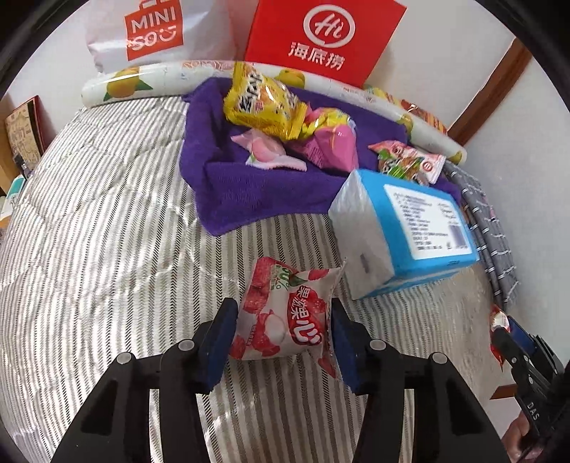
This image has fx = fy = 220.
Q1. distance the white-and-red lychee snack packet at (285, 313) and the spot at (252, 259)
In cm, please.
A1. Approx. 6.4 cm.

Q2. distance the blue tissue pack at (416, 228) and the yellow chip bag at (262, 102)
In cm, please.
A2. Approx. 16.2 cm.

Q3. distance the spot at (265, 208) and the green-red packet at (406, 160)
In cm, please.
A3. Approx. 16.7 cm.

Q4. distance the purple towel at (246, 192) and the spot at (192, 312)
In cm, please.
A4. Approx. 9.1 cm.

Q5. distance the spot at (188, 81) and the spot at (412, 192)
In cm, please.
A5. Approx. 31.0 cm.

Q6. distance the spot at (215, 381) and the spot at (325, 94)
In cm, please.
A6. Approx. 37.1 cm.

Q7. Depth difference? the green-red packet at (406, 160) vs. the spot at (412, 192). In cm, please.
A7. Approx. 3.8 cm.

